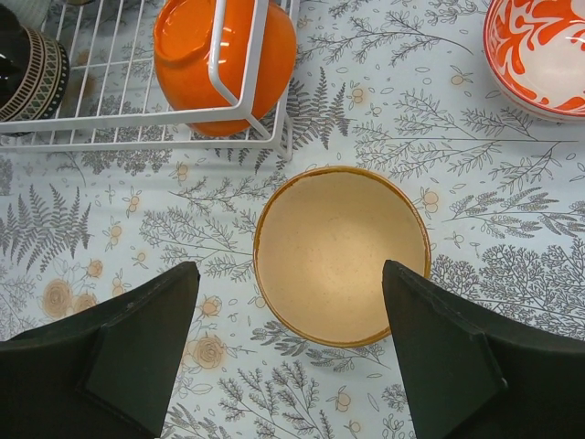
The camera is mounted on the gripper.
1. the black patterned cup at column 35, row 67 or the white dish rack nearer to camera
Checking the black patterned cup at column 35, row 67 against the white dish rack, the one with less depth is the black patterned cup.
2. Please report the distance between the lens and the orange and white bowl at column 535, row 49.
Looking through the camera, the orange and white bowl at column 535, row 49 is about 252 mm away.
